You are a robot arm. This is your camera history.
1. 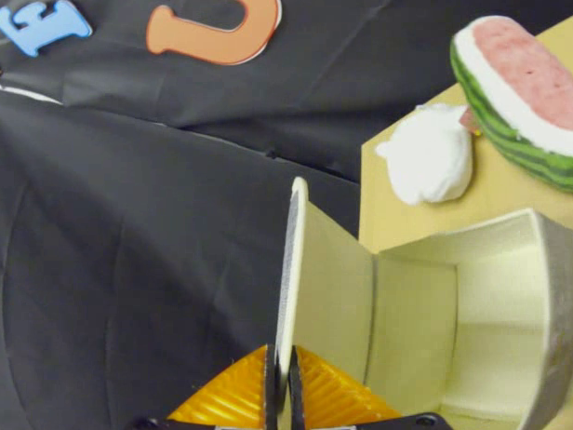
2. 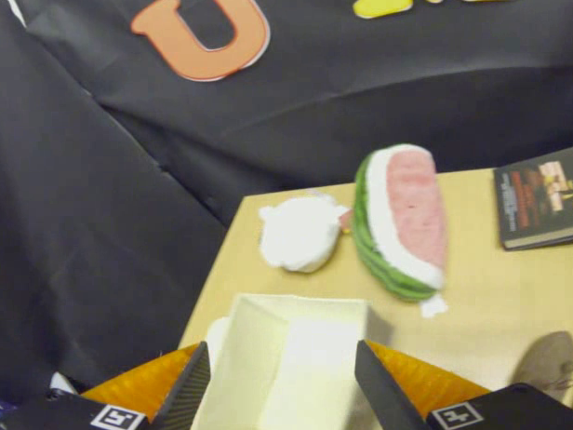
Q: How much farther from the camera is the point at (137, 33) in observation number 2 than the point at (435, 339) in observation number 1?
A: 27 cm
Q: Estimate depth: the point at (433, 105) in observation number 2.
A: 55 cm
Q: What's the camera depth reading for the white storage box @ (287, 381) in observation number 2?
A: 41 cm
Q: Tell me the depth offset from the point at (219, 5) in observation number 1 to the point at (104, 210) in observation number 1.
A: 34 cm
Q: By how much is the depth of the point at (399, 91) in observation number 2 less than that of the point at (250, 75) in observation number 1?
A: 12 cm
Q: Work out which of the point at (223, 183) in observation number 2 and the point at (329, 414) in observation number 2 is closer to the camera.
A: the point at (329, 414) in observation number 2
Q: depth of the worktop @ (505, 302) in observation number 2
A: 34 cm
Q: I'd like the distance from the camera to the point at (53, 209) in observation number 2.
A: 67 cm
